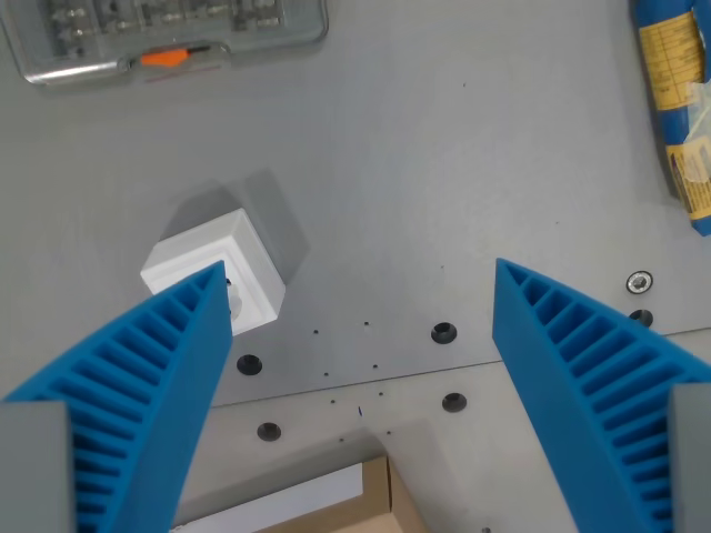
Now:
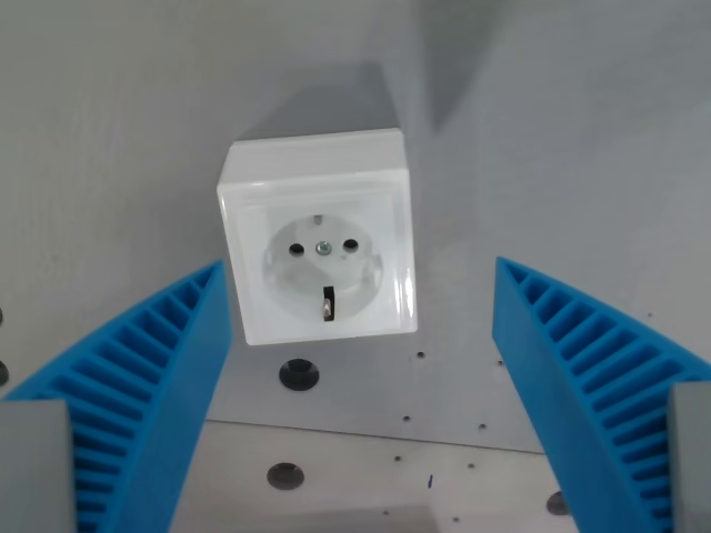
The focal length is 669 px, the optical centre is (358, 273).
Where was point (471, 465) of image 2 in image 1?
[381, 393]
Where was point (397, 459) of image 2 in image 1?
[332, 402]
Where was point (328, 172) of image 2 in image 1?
[194, 248]
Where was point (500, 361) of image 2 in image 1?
[366, 322]
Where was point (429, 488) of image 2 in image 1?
[361, 415]
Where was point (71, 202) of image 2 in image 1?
[86, 301]
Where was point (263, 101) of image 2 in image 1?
[164, 216]
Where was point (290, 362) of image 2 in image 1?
[243, 358]
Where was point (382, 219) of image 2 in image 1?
[229, 264]
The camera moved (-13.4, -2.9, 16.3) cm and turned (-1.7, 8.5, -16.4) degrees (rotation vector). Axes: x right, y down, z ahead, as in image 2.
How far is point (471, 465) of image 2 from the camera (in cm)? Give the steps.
Same point in image 1: (381, 393)
Lens distortion: small
Without the rotation = (381, 393) rotated by (1.7, -8.5, 16.4) degrees = (251, 361)
Parallax in x = 251 - 471 = -220 px
Pixels from centre = 251 - 358 = -107 px
Depth = (focal length * move right - pixels from centre * move ahead) / parallax = (669 * (-13.4) - (-107) * 16.3) / (-220) = (-8964.6 - (-1744.1)) / (-220) = -7220.5 / (-220) = 32.8 cm
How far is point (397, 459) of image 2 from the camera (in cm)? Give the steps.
Same point in image 1: (332, 402)
Lens distortion: small
Without the rotation = (332, 402) rotated by (1.7, -8.5, 16.4) degrees = (200, 357)
Parallax in x = 200 - 397 = -197 px
Pixels from centre = 200 - 358 = -158 px
Depth = (focal length * move right - pixels from centre * move ahead) / parallax = (669 * (-13.4) - (-158) * 16.3) / (-197) = (-8964.6 - (-2575.4)) / (-197) = -6389.2 / (-197) = 32.4 cm
